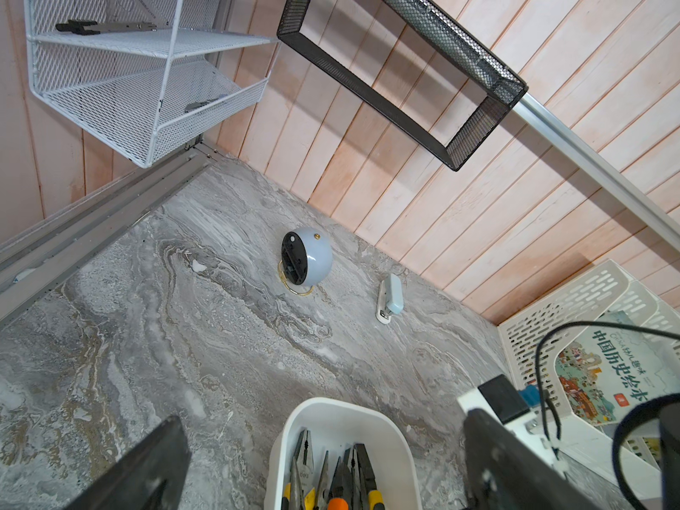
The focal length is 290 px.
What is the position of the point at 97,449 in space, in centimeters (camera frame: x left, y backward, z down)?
(21.5, -23.7, 16.1)

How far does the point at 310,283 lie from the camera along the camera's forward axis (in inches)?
17.21

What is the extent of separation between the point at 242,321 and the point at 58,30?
0.337 metres

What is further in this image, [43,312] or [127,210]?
[127,210]

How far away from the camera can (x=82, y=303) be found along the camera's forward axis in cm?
29.9

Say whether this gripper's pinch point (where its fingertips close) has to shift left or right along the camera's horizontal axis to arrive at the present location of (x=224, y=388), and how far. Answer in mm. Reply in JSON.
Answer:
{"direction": "left", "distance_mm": 130}

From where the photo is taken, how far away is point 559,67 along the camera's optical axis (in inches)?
19.10

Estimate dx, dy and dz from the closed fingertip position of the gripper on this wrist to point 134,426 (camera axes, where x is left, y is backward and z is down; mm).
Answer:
(192, -166, 102)

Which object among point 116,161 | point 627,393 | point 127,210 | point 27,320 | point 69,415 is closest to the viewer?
point 69,415

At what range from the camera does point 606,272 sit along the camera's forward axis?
575 millimetres

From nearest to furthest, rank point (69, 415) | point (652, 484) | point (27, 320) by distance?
point (69, 415)
point (27, 320)
point (652, 484)

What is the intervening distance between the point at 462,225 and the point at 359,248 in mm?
235

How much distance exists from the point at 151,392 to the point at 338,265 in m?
0.365

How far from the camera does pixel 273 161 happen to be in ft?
2.126

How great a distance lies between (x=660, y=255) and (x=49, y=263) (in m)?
1.043

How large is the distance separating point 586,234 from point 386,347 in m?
0.486

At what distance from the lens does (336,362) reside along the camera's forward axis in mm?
429

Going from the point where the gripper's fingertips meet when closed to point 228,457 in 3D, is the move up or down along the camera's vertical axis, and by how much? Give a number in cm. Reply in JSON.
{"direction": "down", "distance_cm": 14.3}

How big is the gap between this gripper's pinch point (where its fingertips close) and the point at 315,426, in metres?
0.275

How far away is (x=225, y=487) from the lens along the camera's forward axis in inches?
10.57

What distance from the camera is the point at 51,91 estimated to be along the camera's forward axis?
283 mm

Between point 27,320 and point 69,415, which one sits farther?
point 27,320

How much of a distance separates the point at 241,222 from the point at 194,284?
15.4 cm

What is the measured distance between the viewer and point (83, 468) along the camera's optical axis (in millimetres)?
226

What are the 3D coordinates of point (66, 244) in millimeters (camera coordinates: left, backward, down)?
(350, -347, -12)

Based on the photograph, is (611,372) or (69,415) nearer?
(69,415)

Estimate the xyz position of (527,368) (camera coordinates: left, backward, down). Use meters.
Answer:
(-0.398, -0.626, 0.228)
